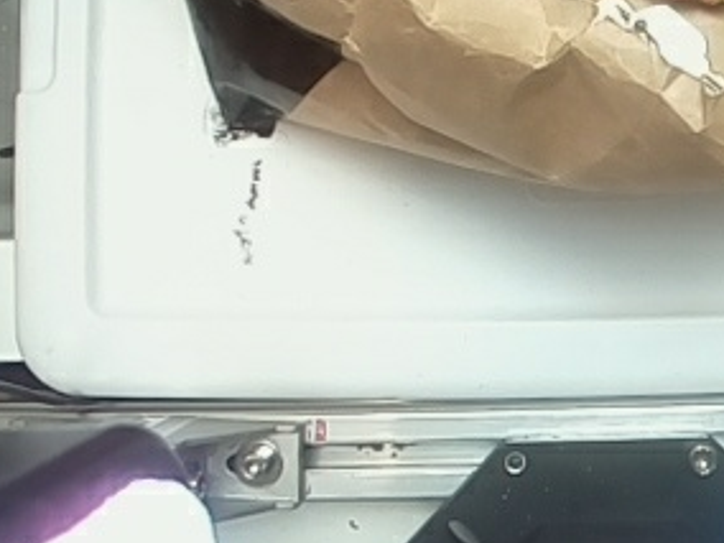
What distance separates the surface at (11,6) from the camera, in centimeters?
Its depth is about 32.5 cm.
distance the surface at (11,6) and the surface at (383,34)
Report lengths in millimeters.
Estimated: 202 mm.
